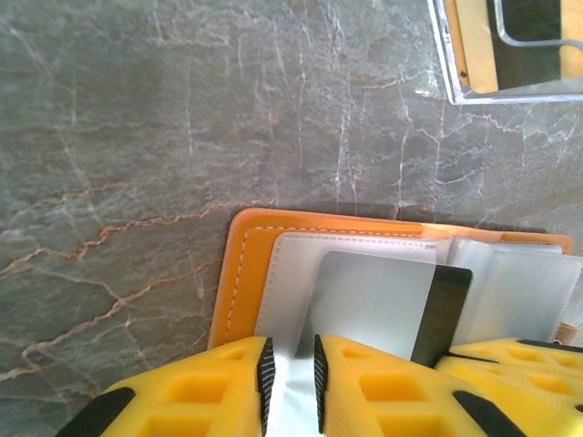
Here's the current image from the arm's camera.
If I'm looking through this camera, how far away is the spot at pixel <55, 384>?
a: 2.9 inches
b: 6.1 inches
c: 12.9 inches
-> a
Find the distance between the open holder near <238, 273> and the camera.
a: 3.2 inches
b: 1.5 inches
c: 0.7 inches
d: 7.1 inches
-> a
Give the depth of the spot at pixel <455, 385> relative to the camera.
a: 2.5 inches
b: 1.5 inches
c: 4.4 inches
d: 0.9 inches
-> a
which one closer to camera, the spot at pixel <199, 174> or the spot at pixel <386, 274>?
a: the spot at pixel <199, 174>
b: the spot at pixel <386, 274>
-> a
Judging by depth only, is the spot at pixel <417, 125> nearer to the viewer than the spot at pixel <230, 14>?
a: No
b: Yes
-> a
Report the depth value at the spot at pixel <64, 157>.
a: 2.4 inches
b: 1.1 inches
-> a
Give me the direct distance from the spot at pixel <230, 14> to the spot at pixel <64, 157>.
a: 1.6 inches
b: 2.7 inches
-> a
